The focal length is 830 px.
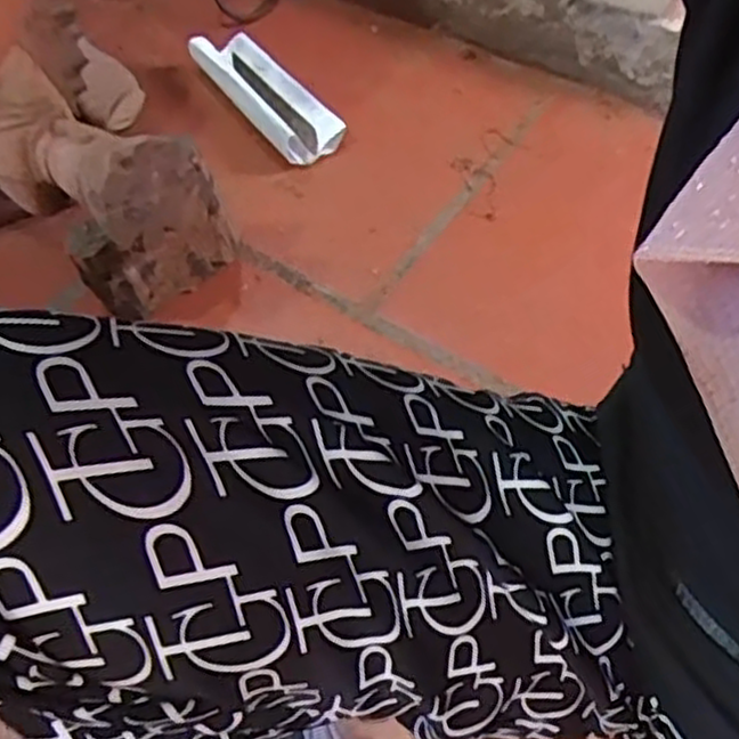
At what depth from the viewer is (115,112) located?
38.73 inches

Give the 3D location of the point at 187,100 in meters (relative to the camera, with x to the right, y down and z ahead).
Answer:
(-0.209, -0.313, 1.032)

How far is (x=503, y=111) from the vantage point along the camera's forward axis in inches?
38.86

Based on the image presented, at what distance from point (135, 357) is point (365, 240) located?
614 millimetres

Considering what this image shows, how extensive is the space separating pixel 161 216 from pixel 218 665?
489mm

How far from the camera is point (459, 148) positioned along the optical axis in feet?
3.135

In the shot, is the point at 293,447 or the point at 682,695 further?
the point at 682,695

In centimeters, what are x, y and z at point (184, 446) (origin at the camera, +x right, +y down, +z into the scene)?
(-5.7, 2.5, 26.7)

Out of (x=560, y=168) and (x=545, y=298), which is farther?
(x=560, y=168)

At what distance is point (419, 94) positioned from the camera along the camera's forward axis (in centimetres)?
100.6

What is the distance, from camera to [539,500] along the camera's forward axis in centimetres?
34.7

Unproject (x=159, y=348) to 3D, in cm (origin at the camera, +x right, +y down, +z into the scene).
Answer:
(-6.9, -0.6, 28.8)

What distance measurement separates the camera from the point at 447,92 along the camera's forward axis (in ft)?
3.297

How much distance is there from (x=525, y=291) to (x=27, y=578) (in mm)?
637

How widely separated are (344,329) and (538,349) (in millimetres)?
185

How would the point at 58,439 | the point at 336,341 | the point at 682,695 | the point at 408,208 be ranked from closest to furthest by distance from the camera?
the point at 58,439
the point at 682,695
the point at 336,341
the point at 408,208

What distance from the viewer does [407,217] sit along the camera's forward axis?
89.2 cm

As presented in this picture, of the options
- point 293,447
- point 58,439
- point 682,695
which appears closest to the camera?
point 58,439

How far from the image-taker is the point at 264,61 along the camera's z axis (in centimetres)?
100.5

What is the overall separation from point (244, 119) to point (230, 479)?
0.769 meters

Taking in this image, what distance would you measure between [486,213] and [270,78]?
303mm

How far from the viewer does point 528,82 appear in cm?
101.8

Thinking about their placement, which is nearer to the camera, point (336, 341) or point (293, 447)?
point (293, 447)
